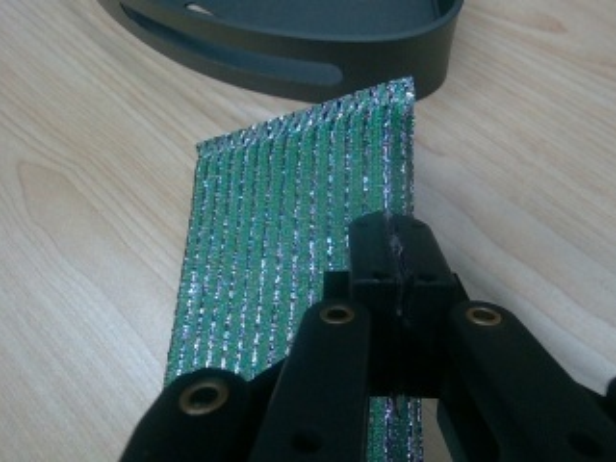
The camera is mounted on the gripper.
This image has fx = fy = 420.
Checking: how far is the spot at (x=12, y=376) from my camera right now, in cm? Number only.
17.1

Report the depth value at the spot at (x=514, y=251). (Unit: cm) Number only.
16.0

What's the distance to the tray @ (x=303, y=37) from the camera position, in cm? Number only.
16.1

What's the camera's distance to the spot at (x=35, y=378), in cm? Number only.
16.9

